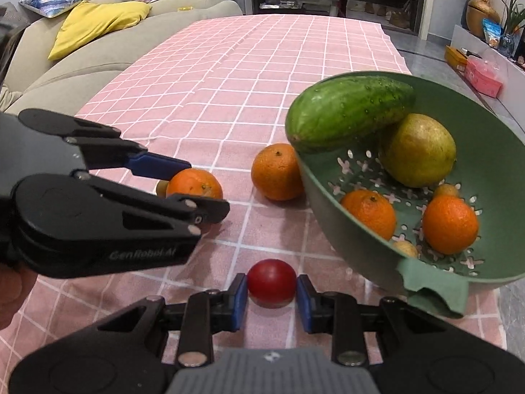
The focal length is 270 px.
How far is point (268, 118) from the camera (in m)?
0.291
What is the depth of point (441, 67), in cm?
145.3
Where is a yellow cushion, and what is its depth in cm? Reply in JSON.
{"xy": [89, 21], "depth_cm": 73.3}
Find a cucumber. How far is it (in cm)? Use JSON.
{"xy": [335, 111], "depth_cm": 11.5}
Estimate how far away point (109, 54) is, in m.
0.585
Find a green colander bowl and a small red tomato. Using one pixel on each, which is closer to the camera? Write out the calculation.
Green colander bowl: pixel (496, 174), depth ≈ 17.2 cm
Small red tomato: pixel (271, 280), depth ≈ 13.4 cm
Comparison: 13.4 < 17.2
Closer to the camera: small red tomato
